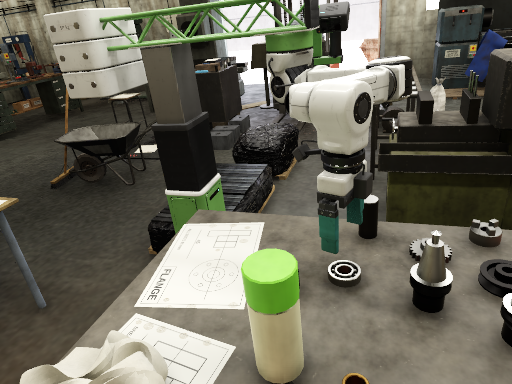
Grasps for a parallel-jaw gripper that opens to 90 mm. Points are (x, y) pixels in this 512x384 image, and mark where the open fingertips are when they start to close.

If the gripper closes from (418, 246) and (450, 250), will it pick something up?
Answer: Yes

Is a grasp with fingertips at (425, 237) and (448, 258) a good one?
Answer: Yes

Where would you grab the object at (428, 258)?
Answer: [[417, 246], [451, 252]]

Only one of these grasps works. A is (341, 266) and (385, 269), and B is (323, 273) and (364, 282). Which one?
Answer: B

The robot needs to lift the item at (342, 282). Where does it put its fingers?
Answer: [[322, 274], [367, 277]]

